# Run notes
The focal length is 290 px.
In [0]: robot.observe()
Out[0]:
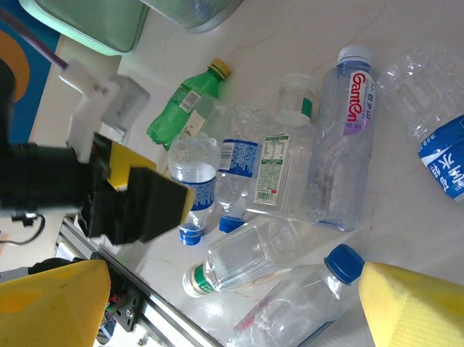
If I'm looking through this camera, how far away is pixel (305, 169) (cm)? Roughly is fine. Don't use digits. twenty-eight centimetres
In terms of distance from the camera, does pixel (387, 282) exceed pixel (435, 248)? nope
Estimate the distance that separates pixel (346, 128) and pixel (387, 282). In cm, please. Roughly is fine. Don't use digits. twenty centimetres
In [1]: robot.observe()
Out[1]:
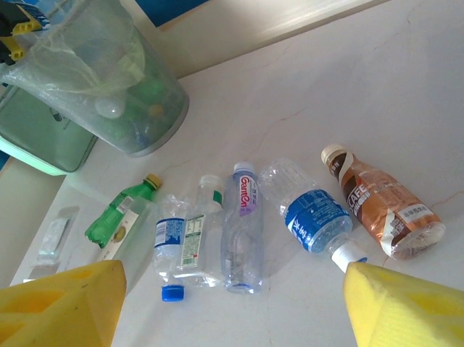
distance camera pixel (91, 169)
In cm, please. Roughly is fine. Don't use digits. seventy-five centimetres
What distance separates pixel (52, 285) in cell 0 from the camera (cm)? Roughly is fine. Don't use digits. seven centimetres
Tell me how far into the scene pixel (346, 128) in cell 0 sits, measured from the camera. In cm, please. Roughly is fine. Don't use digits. twenty-six centimetres
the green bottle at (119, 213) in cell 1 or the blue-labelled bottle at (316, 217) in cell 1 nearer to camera the blue-labelled bottle
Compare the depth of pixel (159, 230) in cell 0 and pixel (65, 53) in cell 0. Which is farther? pixel (65, 53) in cell 0
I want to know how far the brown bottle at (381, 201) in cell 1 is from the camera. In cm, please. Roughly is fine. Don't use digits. twenty-eight centimetres
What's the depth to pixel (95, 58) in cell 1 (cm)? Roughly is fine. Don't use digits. forty-six centimetres
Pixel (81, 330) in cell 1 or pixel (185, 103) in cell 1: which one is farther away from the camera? pixel (185, 103) in cell 1
